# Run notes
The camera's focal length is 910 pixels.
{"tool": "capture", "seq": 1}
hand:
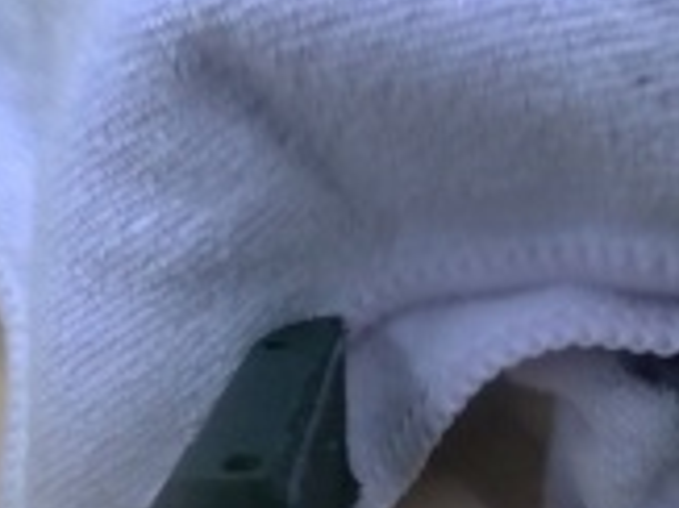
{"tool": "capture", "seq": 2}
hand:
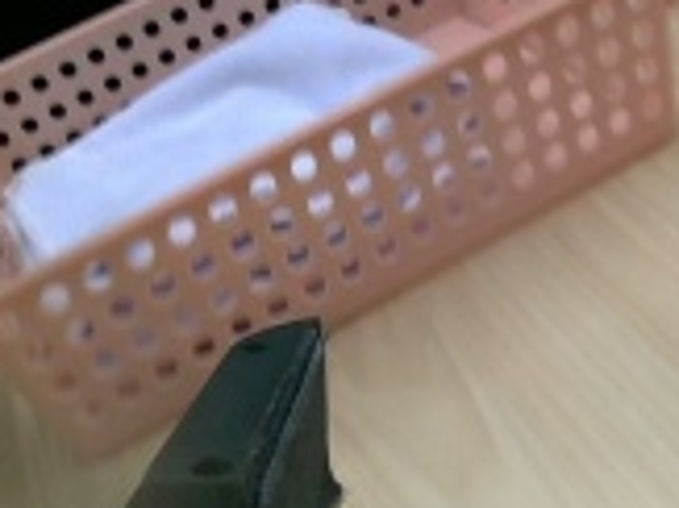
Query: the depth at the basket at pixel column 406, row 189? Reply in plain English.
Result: The camera is 33.1 cm from the basket at pixel column 406, row 189.
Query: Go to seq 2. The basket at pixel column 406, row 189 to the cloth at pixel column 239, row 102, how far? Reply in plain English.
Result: roughly 13.7 cm
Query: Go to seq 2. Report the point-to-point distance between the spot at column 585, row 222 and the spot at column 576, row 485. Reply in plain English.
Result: Somewhere around 12.4 cm.
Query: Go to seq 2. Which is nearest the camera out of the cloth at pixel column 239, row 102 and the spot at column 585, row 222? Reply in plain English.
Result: The spot at column 585, row 222 is closer to the camera.
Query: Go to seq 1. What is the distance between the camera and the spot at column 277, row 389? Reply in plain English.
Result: Close to 8.4 cm.
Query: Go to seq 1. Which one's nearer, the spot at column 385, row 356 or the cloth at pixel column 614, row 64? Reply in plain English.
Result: The cloth at pixel column 614, row 64 is closer to the camera.
